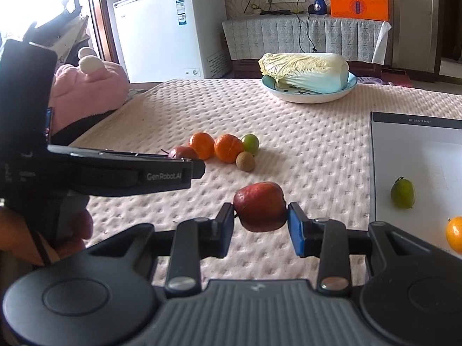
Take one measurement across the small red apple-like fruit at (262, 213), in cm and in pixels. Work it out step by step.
Real span: about 2.7 cm
Edge pixels: (254, 183), (267, 231)
Apparent span = sqrt((267 - 254)^2 + (231 - 183)^2) = 50 px
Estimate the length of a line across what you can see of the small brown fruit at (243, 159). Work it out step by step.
Real span: about 2.7 cm
Edge pixels: (238, 154), (253, 169)
Apparent span = sqrt((253 - 238)^2 + (169 - 154)^2) = 21 px
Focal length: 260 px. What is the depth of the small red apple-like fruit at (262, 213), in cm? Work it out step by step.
Distance from the camera = focal length * real span / apparent span = 260 * 2.7 / 50 = 14.0 cm
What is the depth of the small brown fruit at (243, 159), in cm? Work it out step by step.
Distance from the camera = focal length * real span / apparent span = 260 * 2.7 / 21 = 33.4 cm
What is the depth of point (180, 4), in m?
1.618
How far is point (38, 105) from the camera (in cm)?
9.1
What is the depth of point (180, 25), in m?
1.714
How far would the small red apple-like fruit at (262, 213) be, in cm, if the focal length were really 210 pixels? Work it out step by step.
Distance from the camera = focal length * real span / apparent span = 210 * 2.7 / 50 = 11.3 cm
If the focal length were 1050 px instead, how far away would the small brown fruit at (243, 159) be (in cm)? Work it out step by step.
Distance from the camera = focal length * real span / apparent span = 1050 * 2.7 / 21 = 135.0 cm
